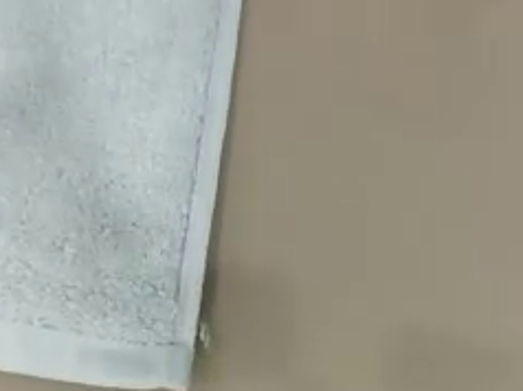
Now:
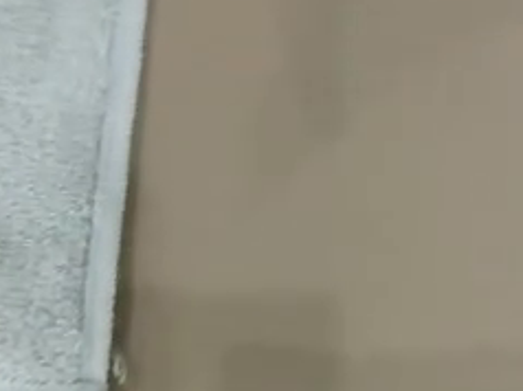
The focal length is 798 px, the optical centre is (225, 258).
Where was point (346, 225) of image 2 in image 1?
[386, 225]
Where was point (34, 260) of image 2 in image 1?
[143, 245]
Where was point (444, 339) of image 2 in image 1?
[464, 320]
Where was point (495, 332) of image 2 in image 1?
[505, 316]
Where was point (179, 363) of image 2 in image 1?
[253, 331]
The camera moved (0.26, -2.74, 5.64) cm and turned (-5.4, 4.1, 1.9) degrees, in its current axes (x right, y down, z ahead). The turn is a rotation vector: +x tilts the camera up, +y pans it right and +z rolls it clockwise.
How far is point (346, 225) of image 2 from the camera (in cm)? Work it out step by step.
Same point in image 1: (386, 225)
Lens distortion: small
With the camera's turn undone = (386, 225) rotated by (5.4, -4.1, -1.9) degrees = (326, 146)
Shift in y = 146 - 225 = -79 px
Pixels from centre = 146 - 258 = -112 px
Depth = (focal length × move down - pixels from centre × move ahead) / shift = (798 × (-2.74) - (-112) × 5.64) / (-79) = (-2186.52 - (-631.68)) / (-79) = -1554.84 / (-79) = 19.7 cm
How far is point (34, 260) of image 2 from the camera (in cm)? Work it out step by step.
Same point in image 1: (143, 245)
Lens distortion: small
With the camera's turn undone = (143, 245) rotated by (5.4, -4.1, -1.9) degrees = (82, 173)
Shift in y = 173 - 260 = -87 px
Pixels from centre = 173 - 258 = -85 px
Depth = (focal length × move down - pixels from centre × move ahead) / shift = (798 × (-2.74) - (-85) × 5.64) / (-87) = (-2186.52 - (-479.4)) / (-87) = -1707.12 / (-87) = 19.6 cm
